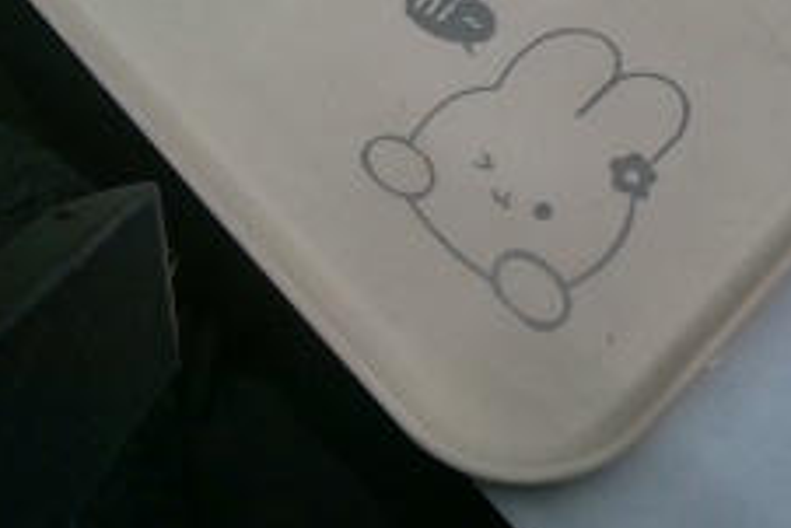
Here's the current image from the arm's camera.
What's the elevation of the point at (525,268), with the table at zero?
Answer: Around 0.000 m.
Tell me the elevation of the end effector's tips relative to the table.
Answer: Around 0.072 m.
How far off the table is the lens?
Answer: Around 0.175 m.
